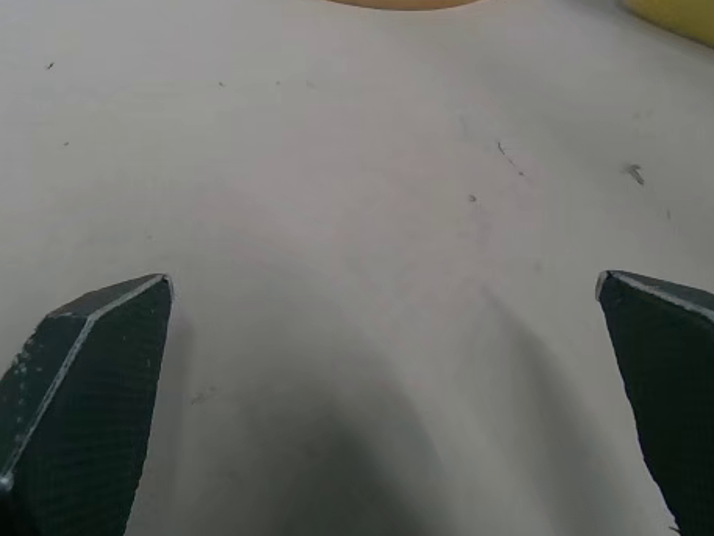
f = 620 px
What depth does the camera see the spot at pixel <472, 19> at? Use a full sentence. The distance from the camera to the spot at pixel <472, 19> is 231 mm.
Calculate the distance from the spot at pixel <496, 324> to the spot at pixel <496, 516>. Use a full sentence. The vector from the spot at pixel <496, 324> to the spot at pixel <496, 516> has a length of 41 mm.
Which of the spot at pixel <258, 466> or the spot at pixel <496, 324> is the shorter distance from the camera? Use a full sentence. Weighing the spot at pixel <258, 466> against the spot at pixel <496, 324> for camera distance, the nearer is the spot at pixel <258, 466>.
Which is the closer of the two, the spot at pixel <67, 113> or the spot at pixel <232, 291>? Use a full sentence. Of the spot at pixel <67, 113> and the spot at pixel <232, 291>, the one in front from the camera's view is the spot at pixel <232, 291>.
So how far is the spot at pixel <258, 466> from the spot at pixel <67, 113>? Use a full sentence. The actual distance between the spot at pixel <258, 466> and the spot at pixel <67, 113> is close to 113 mm.
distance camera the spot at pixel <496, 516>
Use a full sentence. The camera depth at the spot at pixel <496, 516> is 106 mm.
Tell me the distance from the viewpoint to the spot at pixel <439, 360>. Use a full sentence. Along the camera's viewing axis, the spot at pixel <439, 360> is 125 mm out.
